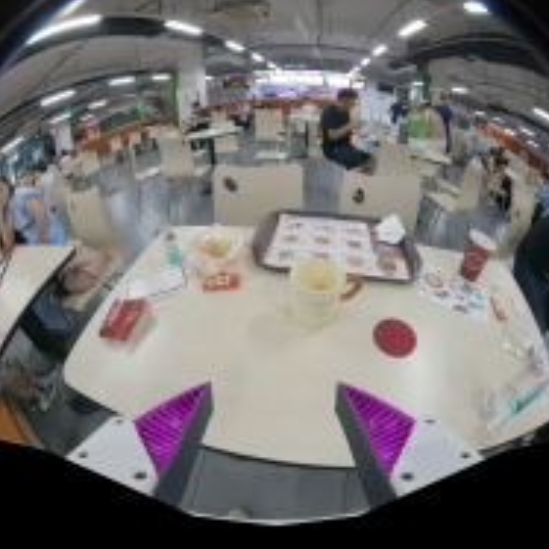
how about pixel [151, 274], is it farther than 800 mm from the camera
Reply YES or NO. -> NO
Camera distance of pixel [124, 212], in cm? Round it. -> 278 cm
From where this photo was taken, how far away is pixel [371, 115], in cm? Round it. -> 577 cm
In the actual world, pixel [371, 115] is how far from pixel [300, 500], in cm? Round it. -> 783 cm
